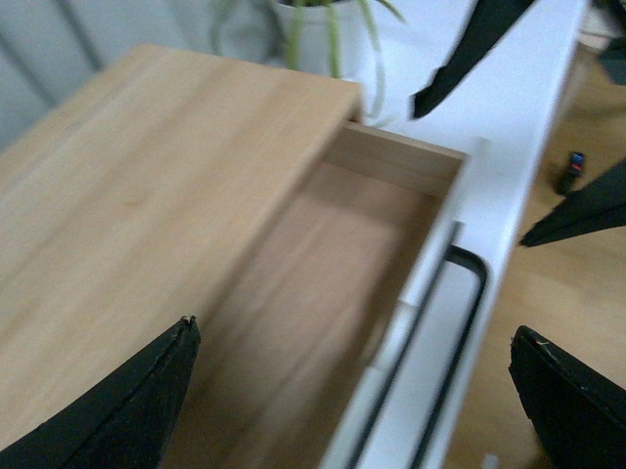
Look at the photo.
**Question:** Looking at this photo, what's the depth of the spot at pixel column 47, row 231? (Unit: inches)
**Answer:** 10.7 inches.

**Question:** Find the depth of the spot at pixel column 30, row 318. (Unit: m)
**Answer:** Maybe 0.232 meters.

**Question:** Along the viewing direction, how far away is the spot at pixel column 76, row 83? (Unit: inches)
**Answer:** Depth: 15.1 inches.

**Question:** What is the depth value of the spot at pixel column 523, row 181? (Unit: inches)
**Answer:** Roughly 18.5 inches from the viewpoint.

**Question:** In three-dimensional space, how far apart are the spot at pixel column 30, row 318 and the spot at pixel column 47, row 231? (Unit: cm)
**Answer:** I get 6.9 centimeters.

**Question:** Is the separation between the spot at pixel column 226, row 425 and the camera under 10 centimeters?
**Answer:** No

